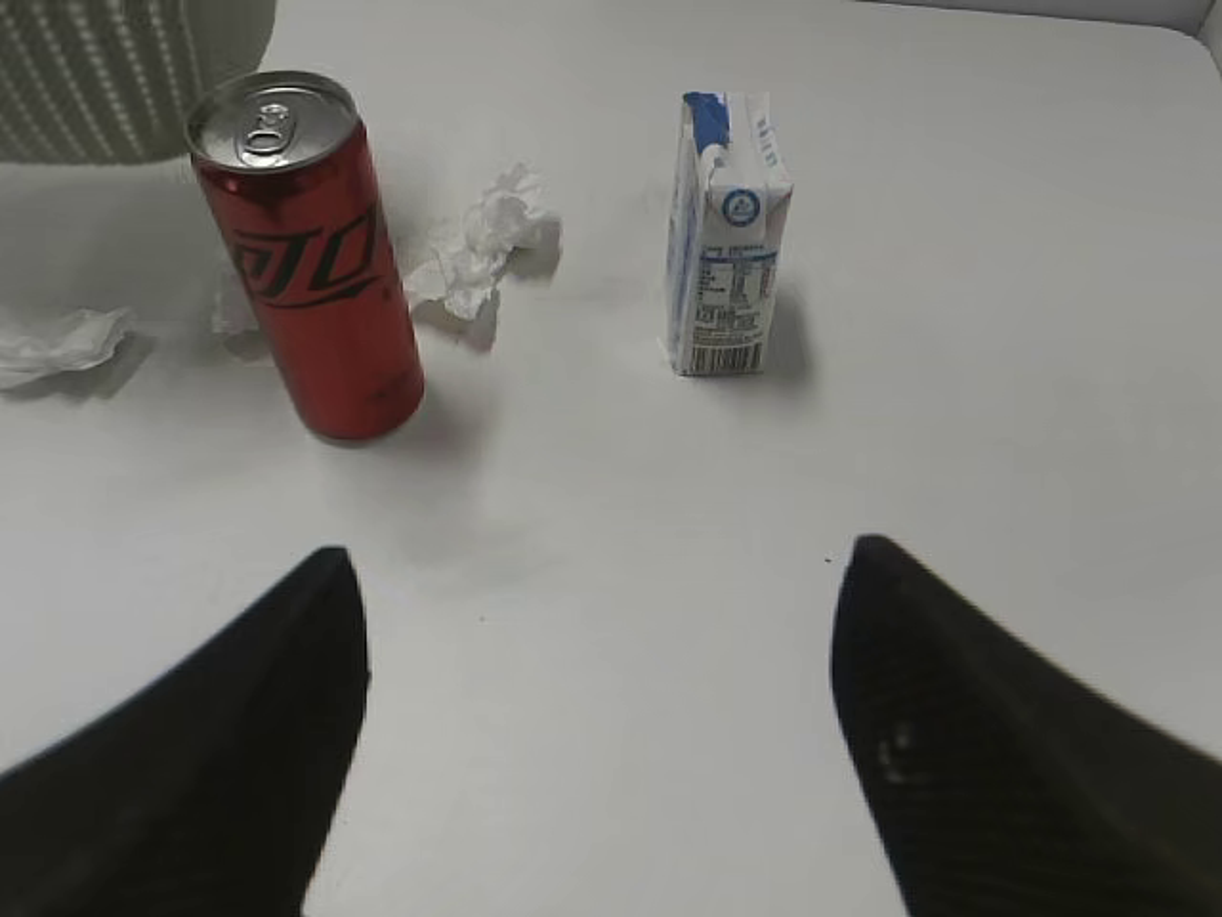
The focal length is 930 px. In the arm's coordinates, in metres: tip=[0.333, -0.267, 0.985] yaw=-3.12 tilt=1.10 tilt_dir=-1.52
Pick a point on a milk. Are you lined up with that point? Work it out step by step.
Milk: at (726, 237)
Going straight down, the gripper lands: below the image
Gap right in the image ≈ 0.044 m
Gap up in the image ≈ 0.218 m
Image right, in the arm's axes = (cos(yaw), sin(yaw)) = (cos(-3.12), sin(-3.12)) = (-1.000, -0.022)
Image up, in the arm's axes = (-sin(yaw), cos(yaw)) = (0.022, -1.000)
Move = gap right × image right + gap up × image up = 0.044 × (-1.000, -0.022) + 0.218 × (0.022, -1.000) = (-0.039, -0.219) m
Target = tip + move = (0.333, -0.267) + (-0.039, -0.219) = (0.294, -0.486) m
Distance to move = √((-0.039)² + (-0.219)²) = 0.222 m
Lined up (within 0.02 m)? 0.222 ≥ 0.02, so no
